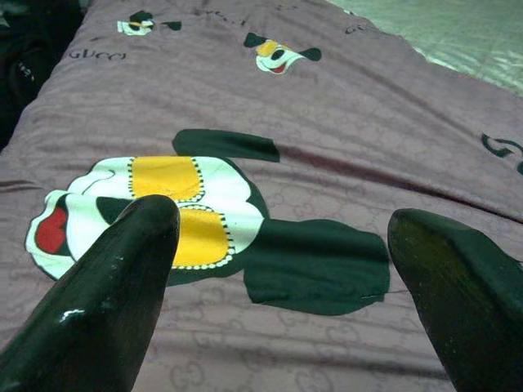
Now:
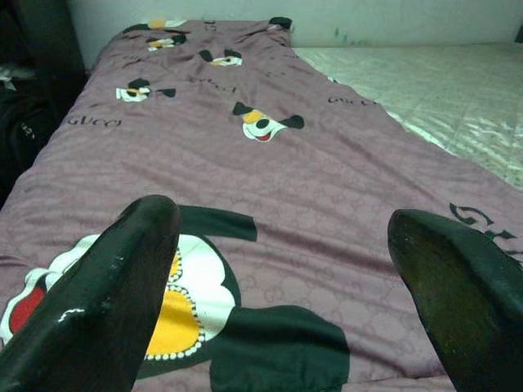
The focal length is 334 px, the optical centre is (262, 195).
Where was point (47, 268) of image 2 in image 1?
[66, 190]
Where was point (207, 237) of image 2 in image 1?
[229, 158]
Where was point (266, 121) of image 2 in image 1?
[281, 51]
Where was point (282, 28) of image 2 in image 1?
out of view
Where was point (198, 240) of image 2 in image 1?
[221, 162]
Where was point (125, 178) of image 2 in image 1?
[136, 107]
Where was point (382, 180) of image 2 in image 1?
[409, 107]
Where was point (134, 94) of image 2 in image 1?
[137, 27]
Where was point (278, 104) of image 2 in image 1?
[291, 37]
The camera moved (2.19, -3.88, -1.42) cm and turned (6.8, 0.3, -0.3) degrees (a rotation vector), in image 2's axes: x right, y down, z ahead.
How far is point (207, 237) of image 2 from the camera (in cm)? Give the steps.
Match in image 1: (229, 158)
Lens distortion: small
With the camera's turn undone = (229, 158) rotated by (-6.8, -0.3, 0.3) degrees = (228, 198)
Disparity in y = 198 - 237 = -39 px
Pixels from centre = 198 - 195 = 3 px
Depth = (focal length * move down - pixels from centre * move ahead) / disparity = (334 * (-3.88) - 3 * (-1.42)) / (-39) = (-1295.92 - (-4.26)) / (-39) = -1291.66 / (-39) = 33.1 cm
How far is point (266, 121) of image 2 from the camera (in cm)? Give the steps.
Match in image 1: (281, 51)
Lens distortion: small
With the camera's turn undone = (281, 51) rotated by (-6.8, -0.3, 0.3) degrees = (279, 96)
Disparity in y = 96 - 121 = -25 px
Pixels from centre = 96 - 195 = -99 px
Depth = (focal length * move down - pixels from centre * move ahead) / disparity = (334 * (-3.88) - (-99) * (-1.42)) / (-25) = (-1295.92 - 140.58) / (-25) = -1436.5 / (-25) = 57.5 cm
